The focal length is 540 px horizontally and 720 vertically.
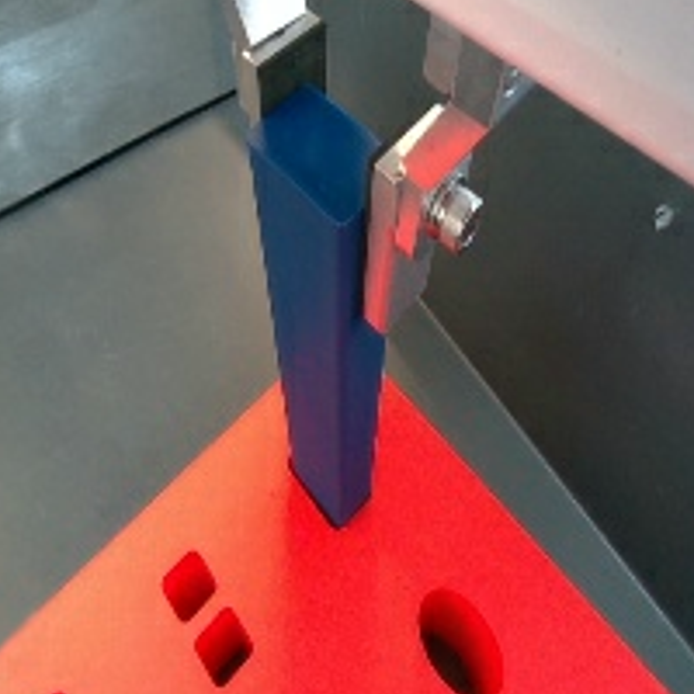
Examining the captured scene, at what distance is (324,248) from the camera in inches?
5.13

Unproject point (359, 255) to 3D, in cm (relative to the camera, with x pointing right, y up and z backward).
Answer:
(0.3, 1.7, -13.2)

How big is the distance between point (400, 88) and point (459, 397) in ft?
0.512

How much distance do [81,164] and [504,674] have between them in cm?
38.1

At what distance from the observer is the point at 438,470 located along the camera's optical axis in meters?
0.252

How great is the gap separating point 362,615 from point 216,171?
28.2cm

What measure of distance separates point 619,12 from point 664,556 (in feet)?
0.863

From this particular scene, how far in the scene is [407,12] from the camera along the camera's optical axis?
336mm

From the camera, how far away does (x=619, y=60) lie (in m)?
0.067

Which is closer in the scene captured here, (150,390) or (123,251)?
(150,390)

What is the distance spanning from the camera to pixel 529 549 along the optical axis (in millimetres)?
237

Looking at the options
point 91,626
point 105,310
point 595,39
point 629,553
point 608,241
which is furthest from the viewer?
point 105,310

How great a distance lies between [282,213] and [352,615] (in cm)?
13.8

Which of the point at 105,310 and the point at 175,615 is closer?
the point at 175,615

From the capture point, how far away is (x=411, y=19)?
336 mm

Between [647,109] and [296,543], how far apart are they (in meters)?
0.196

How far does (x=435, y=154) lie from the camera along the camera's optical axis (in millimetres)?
114

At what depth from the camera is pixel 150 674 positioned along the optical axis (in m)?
0.207

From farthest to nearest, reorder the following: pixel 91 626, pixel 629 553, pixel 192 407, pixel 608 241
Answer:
pixel 192 407
pixel 629 553
pixel 608 241
pixel 91 626

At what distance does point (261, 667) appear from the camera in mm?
211

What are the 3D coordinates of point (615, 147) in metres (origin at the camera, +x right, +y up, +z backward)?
(0.121, 0.067, -0.250)

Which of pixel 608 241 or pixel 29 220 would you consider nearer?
pixel 608 241

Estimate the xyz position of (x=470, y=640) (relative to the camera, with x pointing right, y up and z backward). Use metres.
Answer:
(0.053, -0.096, -0.238)
